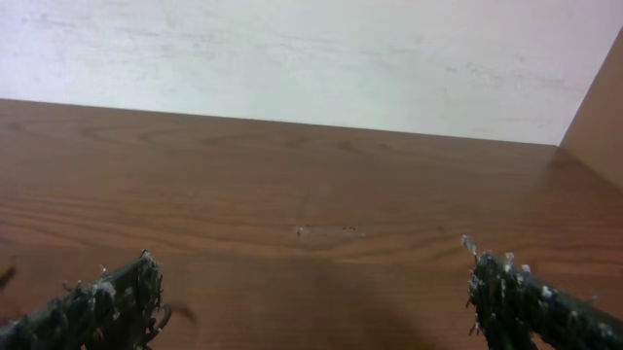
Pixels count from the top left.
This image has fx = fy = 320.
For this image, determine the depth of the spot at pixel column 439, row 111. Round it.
It's roughly 0.61 metres from the lens.
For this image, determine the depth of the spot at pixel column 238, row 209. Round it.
It's roughly 0.38 metres from the lens.
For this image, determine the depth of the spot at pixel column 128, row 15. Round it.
It's roughly 0.51 metres from the lens.
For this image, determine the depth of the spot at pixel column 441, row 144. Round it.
It's roughly 0.60 metres from the lens.
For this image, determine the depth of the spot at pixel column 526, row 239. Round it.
It's roughly 0.38 metres from the lens.
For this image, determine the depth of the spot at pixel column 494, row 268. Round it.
It's roughly 0.08 metres from the lens.
